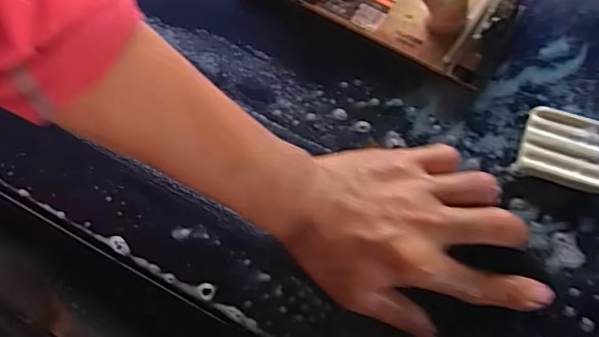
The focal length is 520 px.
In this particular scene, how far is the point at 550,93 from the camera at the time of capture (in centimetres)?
44.3

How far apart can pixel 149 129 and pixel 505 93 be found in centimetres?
29.0

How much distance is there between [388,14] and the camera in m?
0.448

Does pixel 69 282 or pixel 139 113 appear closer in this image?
pixel 139 113

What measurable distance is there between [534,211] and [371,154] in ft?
0.424

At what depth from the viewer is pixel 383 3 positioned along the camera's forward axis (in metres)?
0.451

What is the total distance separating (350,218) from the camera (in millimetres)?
345

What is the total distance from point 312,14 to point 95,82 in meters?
0.237

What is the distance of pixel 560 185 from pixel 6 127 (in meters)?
0.469

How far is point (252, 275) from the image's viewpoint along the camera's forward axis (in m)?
0.409

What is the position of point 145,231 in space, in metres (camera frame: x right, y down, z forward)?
(-0.129, 0.053, 0.422)

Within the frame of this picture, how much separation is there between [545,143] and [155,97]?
0.288 metres

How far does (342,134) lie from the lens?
43.1cm

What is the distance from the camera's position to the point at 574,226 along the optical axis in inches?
16.30

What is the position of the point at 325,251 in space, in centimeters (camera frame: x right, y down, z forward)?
(1.5, 5.3, 34.3)

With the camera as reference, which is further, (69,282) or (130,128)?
(69,282)

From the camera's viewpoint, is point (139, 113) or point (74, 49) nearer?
point (74, 49)

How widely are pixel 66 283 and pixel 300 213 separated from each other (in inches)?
9.56

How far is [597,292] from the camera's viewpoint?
0.402 meters

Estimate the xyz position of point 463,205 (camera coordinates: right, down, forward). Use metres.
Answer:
(0.102, 0.023, 0.359)

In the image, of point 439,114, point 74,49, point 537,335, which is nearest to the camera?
point 74,49

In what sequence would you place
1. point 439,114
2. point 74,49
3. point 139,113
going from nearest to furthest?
point 74,49 < point 139,113 < point 439,114

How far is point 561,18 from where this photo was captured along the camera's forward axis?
0.462 metres
